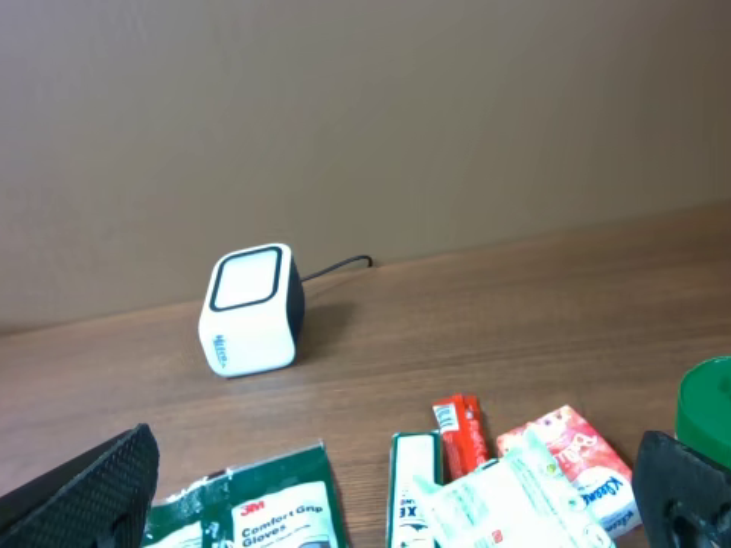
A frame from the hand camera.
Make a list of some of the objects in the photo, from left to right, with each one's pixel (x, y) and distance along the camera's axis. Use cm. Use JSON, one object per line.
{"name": "white cube device", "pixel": [252, 315], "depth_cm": 46.5}
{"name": "green white tube", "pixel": [419, 454], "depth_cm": 30.2}
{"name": "red packet", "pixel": [459, 416], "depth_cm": 34.8}
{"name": "white plastic packet", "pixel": [523, 498], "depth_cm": 24.2}
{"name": "red packet", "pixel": [600, 477], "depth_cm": 25.7}

